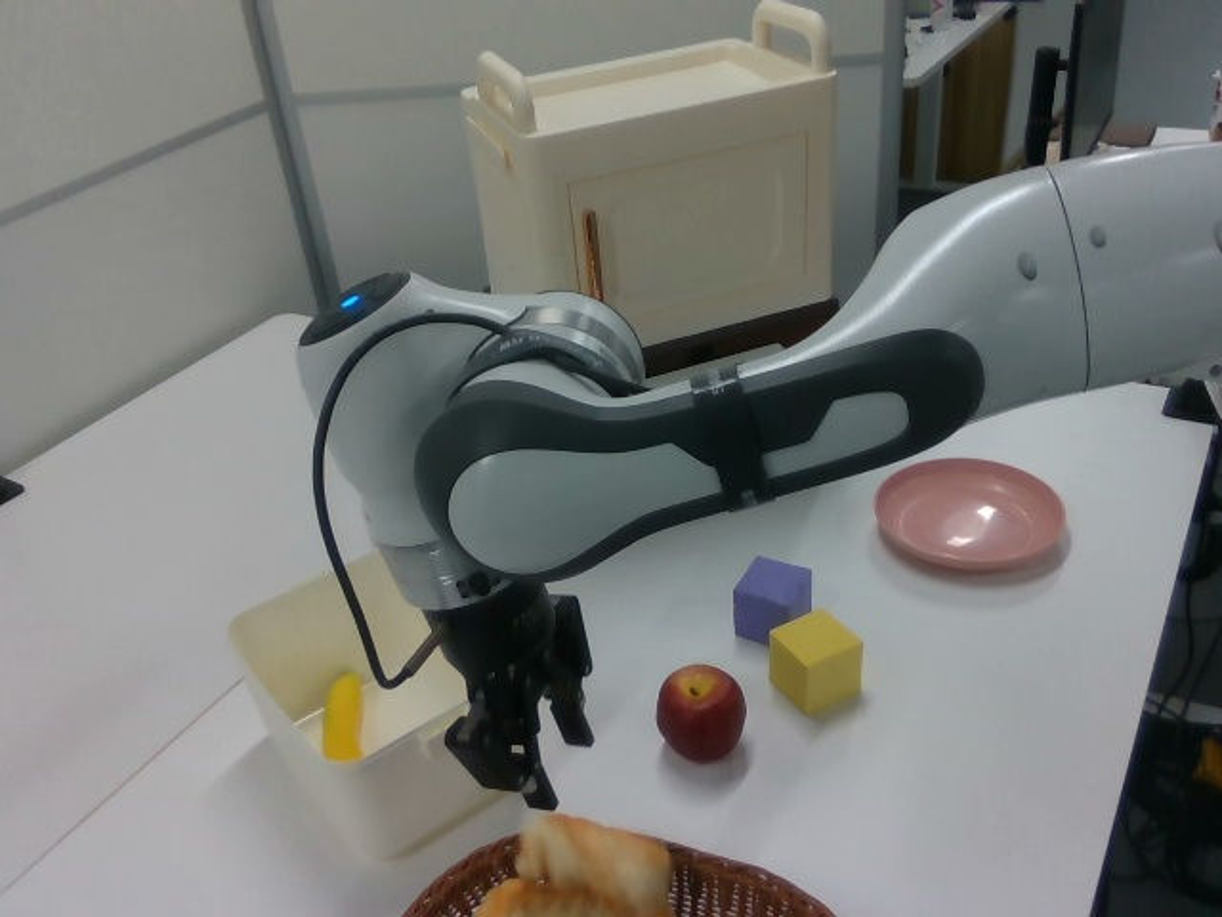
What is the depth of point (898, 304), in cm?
50.9
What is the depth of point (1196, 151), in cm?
52.2
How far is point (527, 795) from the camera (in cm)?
74.3
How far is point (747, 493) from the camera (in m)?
0.522
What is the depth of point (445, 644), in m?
0.688
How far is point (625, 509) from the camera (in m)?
0.519
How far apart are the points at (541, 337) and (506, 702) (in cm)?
25.0
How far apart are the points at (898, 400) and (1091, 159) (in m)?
0.153
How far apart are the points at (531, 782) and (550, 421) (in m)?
0.319
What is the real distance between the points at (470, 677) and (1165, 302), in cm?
42.4
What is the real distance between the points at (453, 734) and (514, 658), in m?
0.059
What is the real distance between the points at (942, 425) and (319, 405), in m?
0.311
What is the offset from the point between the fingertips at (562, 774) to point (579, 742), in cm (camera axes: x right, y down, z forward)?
1.1, -1.8, 1.4
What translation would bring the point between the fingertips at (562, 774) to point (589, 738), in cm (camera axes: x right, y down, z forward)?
1.8, -2.2, 0.9
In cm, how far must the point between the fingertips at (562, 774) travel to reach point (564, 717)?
3.8
